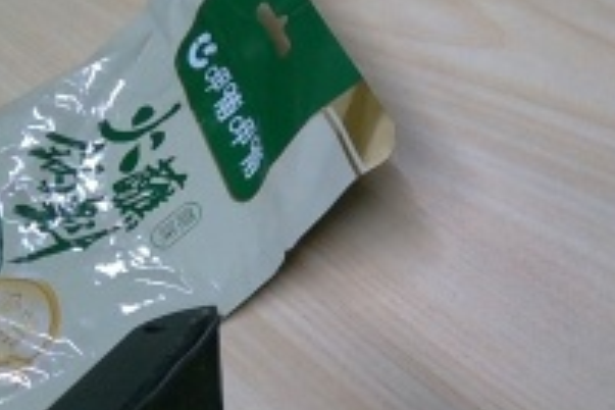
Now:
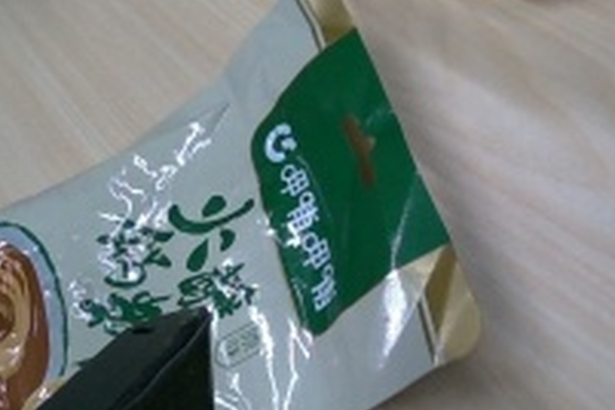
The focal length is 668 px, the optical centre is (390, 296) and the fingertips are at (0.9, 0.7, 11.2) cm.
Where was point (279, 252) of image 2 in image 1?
[208, 139]
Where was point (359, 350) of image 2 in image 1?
[286, 192]
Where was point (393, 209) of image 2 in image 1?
[307, 69]
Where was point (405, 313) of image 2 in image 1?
[326, 146]
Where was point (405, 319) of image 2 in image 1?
[326, 151]
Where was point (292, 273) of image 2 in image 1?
[221, 155]
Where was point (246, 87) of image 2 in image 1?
[166, 14]
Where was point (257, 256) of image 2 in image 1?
[187, 147]
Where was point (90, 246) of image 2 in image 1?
[21, 159]
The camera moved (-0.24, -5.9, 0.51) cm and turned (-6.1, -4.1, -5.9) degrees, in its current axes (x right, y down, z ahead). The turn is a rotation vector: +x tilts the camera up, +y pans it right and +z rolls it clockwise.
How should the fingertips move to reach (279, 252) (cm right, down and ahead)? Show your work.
In image 1: (208, 139)
Lens distortion: small
With the camera's turn undone = (208, 139) rotated by (6.1, 4.1, 5.9) degrees = (274, 49)
Shift in y = 49 - 252 = -203 px
Pixels from centre = 49 - 296 = -247 px
Depth = (focal length · move down - pixels from centre · move ahead) / shift = (668 · (-5.9) - (-247) · 0.51) / (-203) = (-3941.2 - (-125.97)) / (-203) = -3815.23 / (-203) = 18.8 cm
Right of the camera = (x - centre x) · depth / focal length = (279 - 390) · 18.8 / 668 = -3.1 cm
Down from the camera = (y - centre y) · depth / focal length = (252 - 296) · 18.8 / 668 = -1.2 cm
From the fingertips = (right, down, depth) - fingertips = (-3.1, -1.2, 18.8) - (0.9, 0.7, 11.2) = (-4.0, -1.9, 7.6) cm
Would closing now pinch that exact spot? no
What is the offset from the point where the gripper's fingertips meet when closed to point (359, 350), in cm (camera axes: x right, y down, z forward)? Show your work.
In image 1: (286, 192)
Lens distortion: small
With the camera's turn undone = (286, 192) rotated by (6.1, 4.1, 5.9) degrees = (348, 111)
Shift in y = 111 - 350 = -239 px
Pixels from centre = 111 - 296 = -185 px
Depth = (focal length · move down - pixels from centre · move ahead) / shift = (668 · (-5.9) - (-185) · 0.51) / (-239) = (-3941.2 - (-94.35)) / (-239) = -3846.85 / (-239) = 16.1 cm
Right of the camera = (x - centre x) · depth / focal length = (359 - 390) · 16.1 / 668 = -0.7 cm
Down from the camera = (y - centre y) · depth / focal length = (350 - 296) · 16.1 / 668 = 1.3 cm
From the fingertips = (right, down, depth) - fingertips = (-0.7, 1.3, 16.1) - (0.9, 0.7, 11.2) = (-1.6, 0.6, 4.9) cm
Would closing now pinch that exact spot? no
